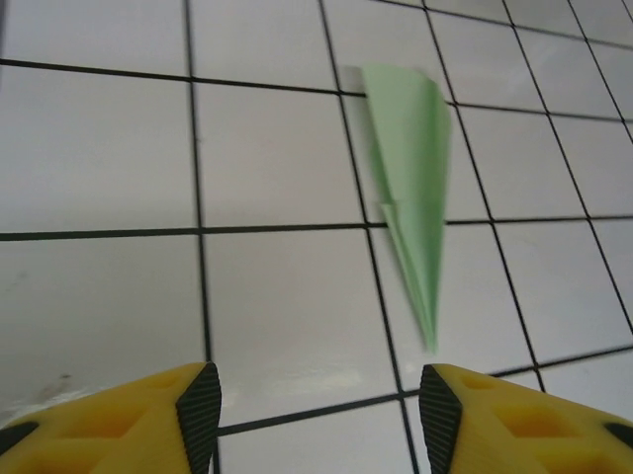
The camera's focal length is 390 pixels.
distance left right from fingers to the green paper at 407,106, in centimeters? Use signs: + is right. 6.7
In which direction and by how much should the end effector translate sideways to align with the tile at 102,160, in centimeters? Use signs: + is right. -11.5
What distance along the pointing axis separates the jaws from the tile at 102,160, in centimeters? 13.4
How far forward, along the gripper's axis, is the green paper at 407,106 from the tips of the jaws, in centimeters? 23.6
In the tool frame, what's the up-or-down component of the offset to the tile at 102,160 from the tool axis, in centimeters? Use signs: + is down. -1.8
